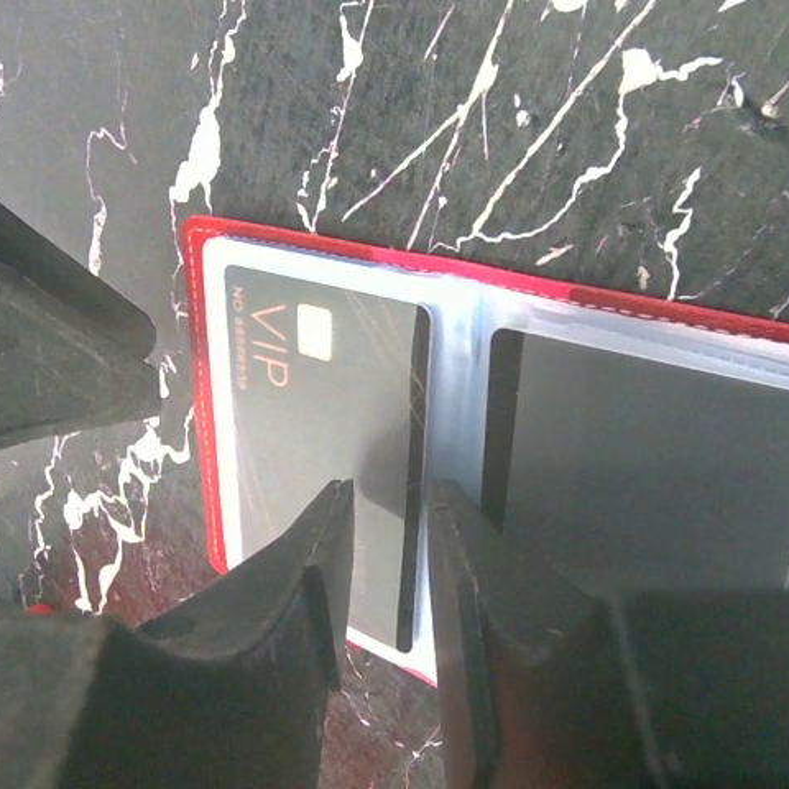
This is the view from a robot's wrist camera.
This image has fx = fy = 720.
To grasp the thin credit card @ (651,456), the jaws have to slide right.
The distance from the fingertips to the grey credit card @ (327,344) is 0.03 m.
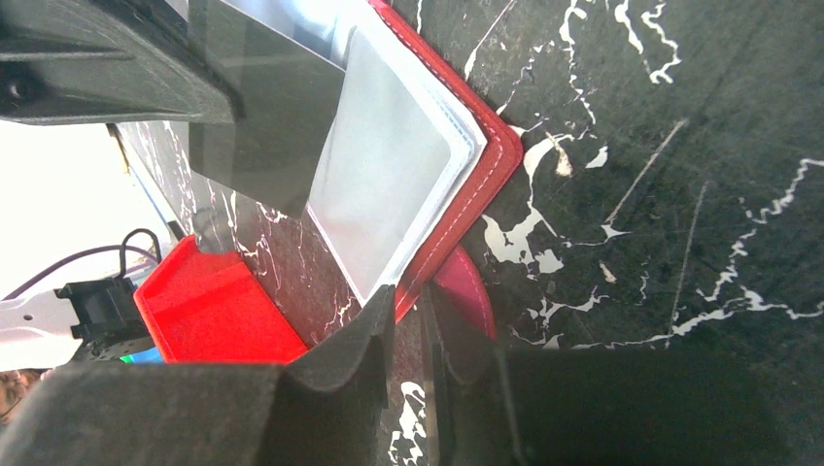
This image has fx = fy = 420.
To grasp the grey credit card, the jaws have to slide left.
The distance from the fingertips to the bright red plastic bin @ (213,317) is 0.20 m.
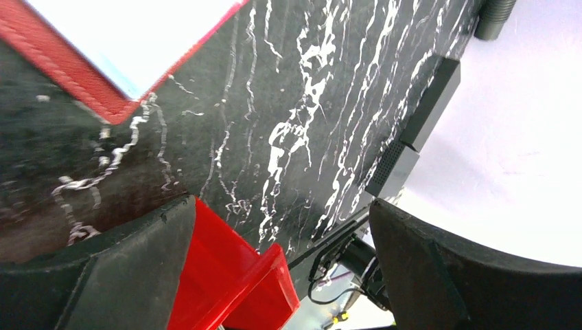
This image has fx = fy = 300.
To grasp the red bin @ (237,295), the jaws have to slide left.
